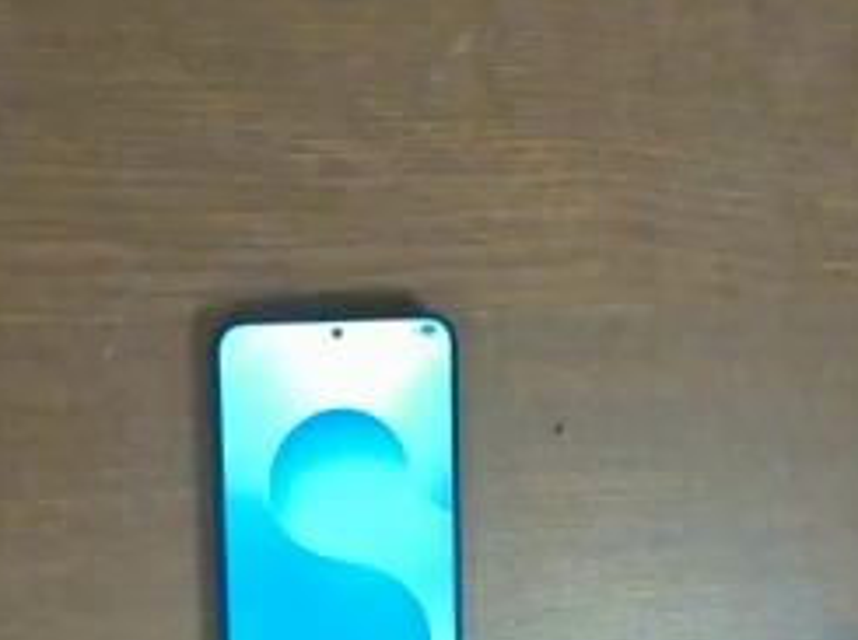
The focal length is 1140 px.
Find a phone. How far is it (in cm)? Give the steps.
Position in the image: (337, 389)
Edge pixels: (224, 576), (458, 570)
Size in pixels = sqrt((458 - 224)**2 + (576 - 570)**2) = 234 px
Physical size ~ 7.3 cm
Distance = focal length * physical size / size in pixels = 1140 * 7.3 / 234 = 35.6 cm
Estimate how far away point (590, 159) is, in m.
0.364
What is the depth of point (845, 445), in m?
0.393
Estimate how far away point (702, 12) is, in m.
0.369
